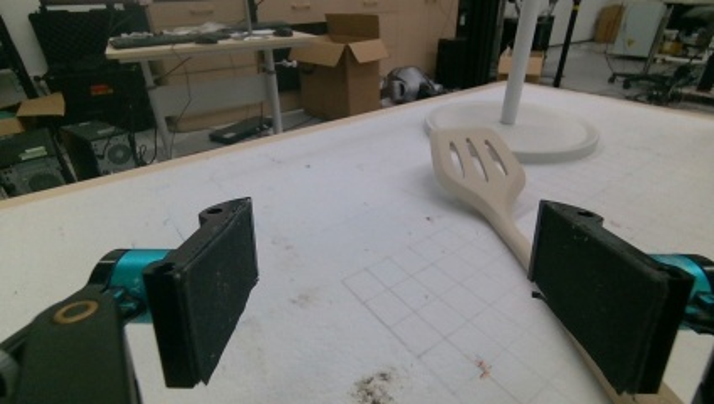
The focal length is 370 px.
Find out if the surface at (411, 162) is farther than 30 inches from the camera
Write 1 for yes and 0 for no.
0
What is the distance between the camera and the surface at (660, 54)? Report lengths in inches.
131.8 inches
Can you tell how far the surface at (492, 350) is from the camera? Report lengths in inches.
7.5 inches
